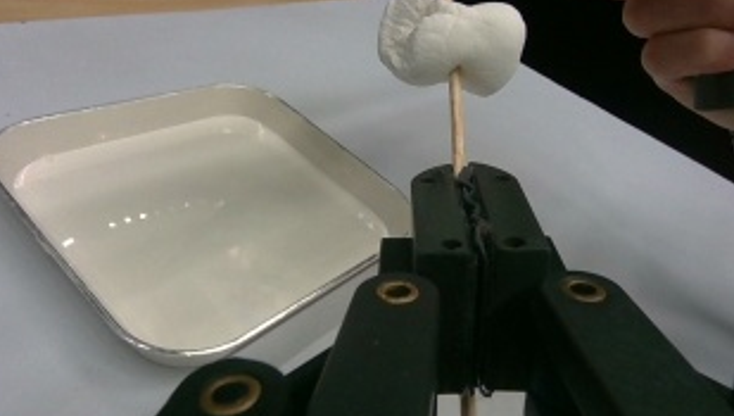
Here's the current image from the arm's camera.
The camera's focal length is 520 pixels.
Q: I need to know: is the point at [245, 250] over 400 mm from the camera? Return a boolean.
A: false
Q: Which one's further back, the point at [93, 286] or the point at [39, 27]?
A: the point at [39, 27]
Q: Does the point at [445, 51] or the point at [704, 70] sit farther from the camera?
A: the point at [704, 70]
